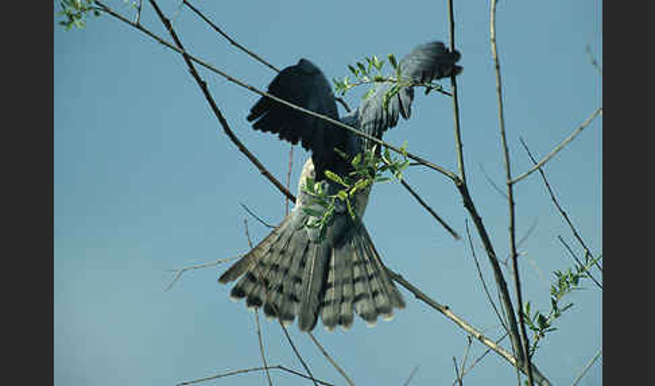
Q: What's the range from the camera to the bird? Report lengths in cm. Roughly is fine.
A: 80cm
